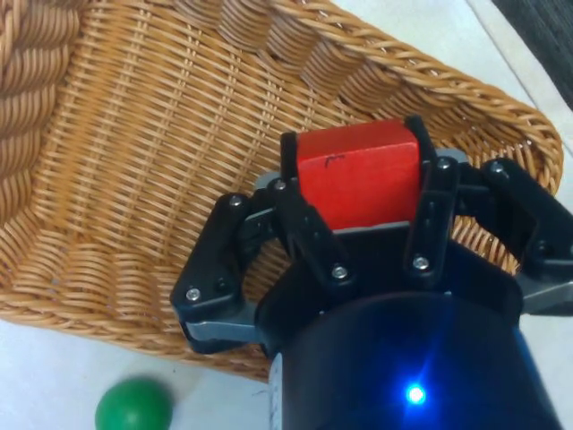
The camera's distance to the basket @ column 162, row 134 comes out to 30.2 cm.
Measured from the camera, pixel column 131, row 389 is 33.1 cm away.
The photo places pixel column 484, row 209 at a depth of 18.8 cm.
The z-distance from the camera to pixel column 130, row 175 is 30.4 cm.
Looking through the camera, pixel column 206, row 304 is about 15.0 cm away.
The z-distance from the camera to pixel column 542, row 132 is 31.0 cm.
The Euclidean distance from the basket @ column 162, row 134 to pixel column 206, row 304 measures 17.5 cm.
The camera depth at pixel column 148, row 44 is 28.8 cm.
